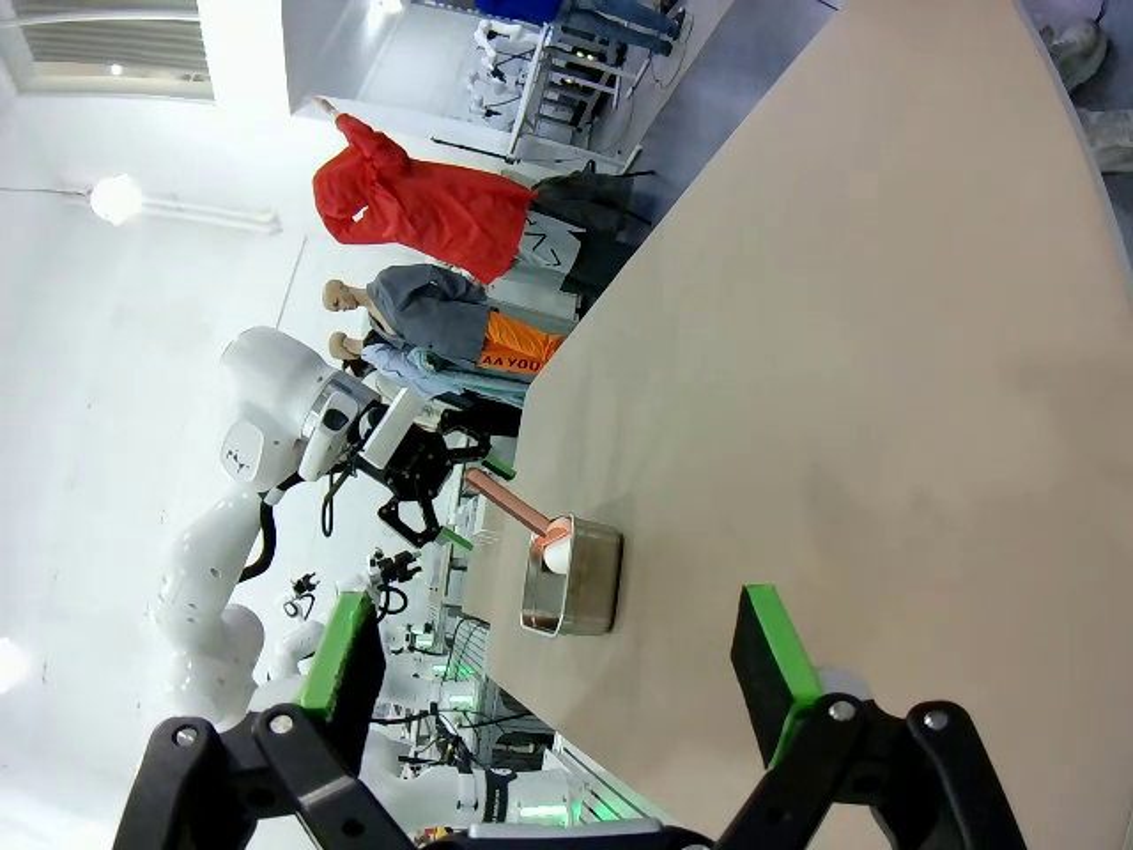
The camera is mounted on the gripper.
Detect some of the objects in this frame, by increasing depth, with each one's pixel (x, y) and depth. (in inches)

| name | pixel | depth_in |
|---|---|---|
| metal container | [581, 601] | 23.4 |
| red jacket | [370, 192] | 90.1 |
| grey blazer | [432, 307] | 136.8 |
| mannequin | [431, 307] | 136.8 |

